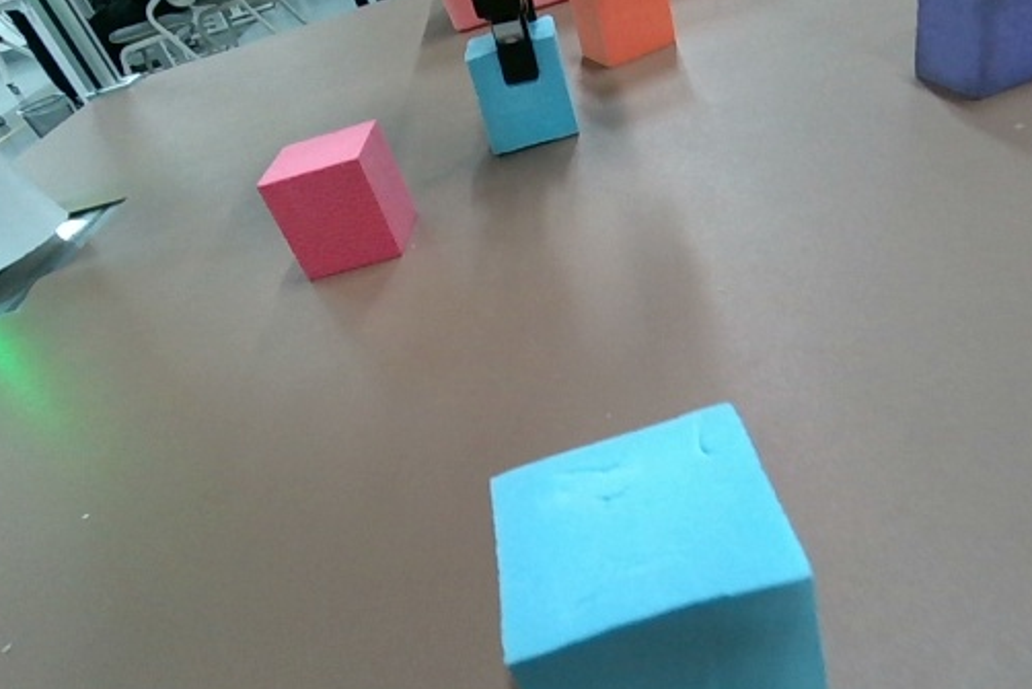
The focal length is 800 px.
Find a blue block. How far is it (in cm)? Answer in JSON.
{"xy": [665, 634], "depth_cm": 16.0}
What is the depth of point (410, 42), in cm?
88.3
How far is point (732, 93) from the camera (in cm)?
51.9
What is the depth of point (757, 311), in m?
0.33
